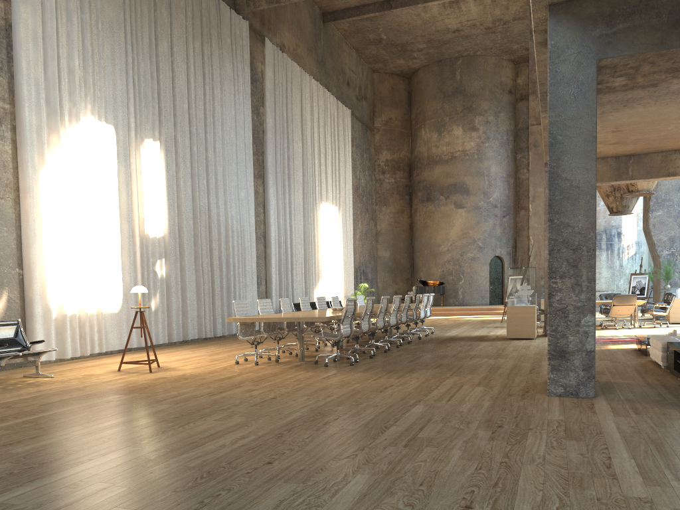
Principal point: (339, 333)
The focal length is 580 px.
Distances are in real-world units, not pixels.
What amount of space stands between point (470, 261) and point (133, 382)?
70.5ft

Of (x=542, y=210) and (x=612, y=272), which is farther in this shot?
(x=612, y=272)

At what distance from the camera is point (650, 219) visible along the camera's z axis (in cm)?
1798

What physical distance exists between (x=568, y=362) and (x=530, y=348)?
16.3ft

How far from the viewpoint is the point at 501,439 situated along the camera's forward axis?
4279mm

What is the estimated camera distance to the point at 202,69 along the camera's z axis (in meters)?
14.2

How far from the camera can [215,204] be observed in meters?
14.8

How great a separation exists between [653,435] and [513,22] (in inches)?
918

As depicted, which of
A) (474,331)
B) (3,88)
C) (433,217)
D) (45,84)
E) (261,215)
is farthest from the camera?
(433,217)

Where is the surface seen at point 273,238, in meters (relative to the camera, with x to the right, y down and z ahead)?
(-2.03, -2.91, 17.73)

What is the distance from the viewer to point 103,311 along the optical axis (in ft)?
36.5

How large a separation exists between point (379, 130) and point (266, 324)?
67.7ft

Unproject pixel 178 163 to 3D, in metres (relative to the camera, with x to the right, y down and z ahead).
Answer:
(-3.66, -3.88, 13.26)

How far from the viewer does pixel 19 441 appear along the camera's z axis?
4580 mm

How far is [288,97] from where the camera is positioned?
1865 cm

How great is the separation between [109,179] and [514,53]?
70.5 feet

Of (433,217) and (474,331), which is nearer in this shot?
(474,331)

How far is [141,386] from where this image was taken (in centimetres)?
725

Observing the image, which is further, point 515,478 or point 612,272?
point 612,272

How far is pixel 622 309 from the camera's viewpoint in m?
14.6

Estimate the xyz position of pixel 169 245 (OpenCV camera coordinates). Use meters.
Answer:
(-3.78, -1.96, 12.89)

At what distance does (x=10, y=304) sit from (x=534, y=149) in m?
16.5

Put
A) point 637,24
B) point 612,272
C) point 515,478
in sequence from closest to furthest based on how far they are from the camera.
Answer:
point 515,478 < point 637,24 < point 612,272
